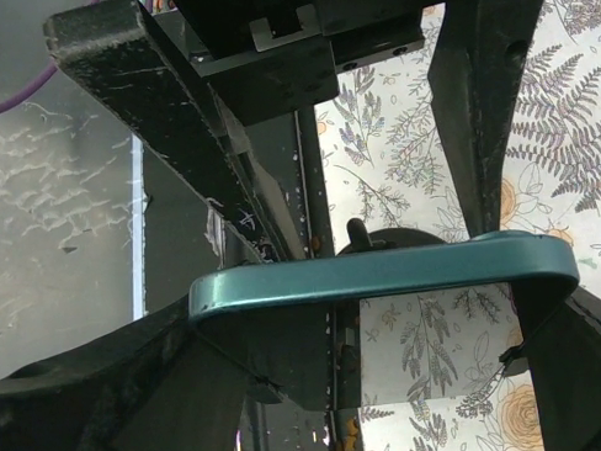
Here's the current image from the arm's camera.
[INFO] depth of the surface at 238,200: 0.158 m
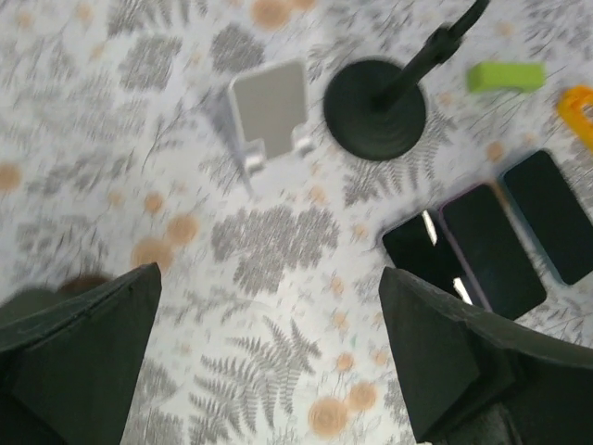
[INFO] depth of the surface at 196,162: 0.401 m
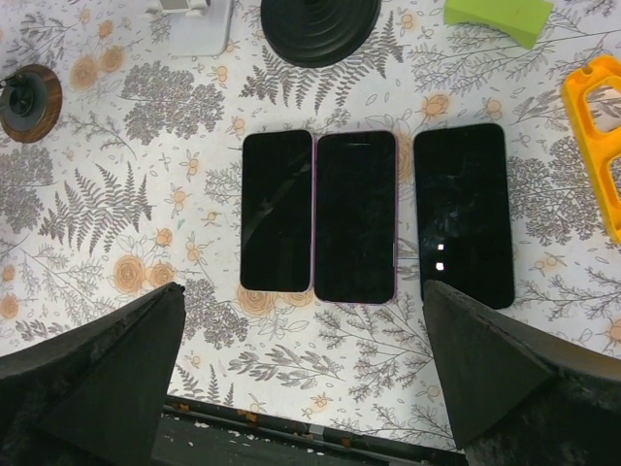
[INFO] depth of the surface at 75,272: 0.455 m
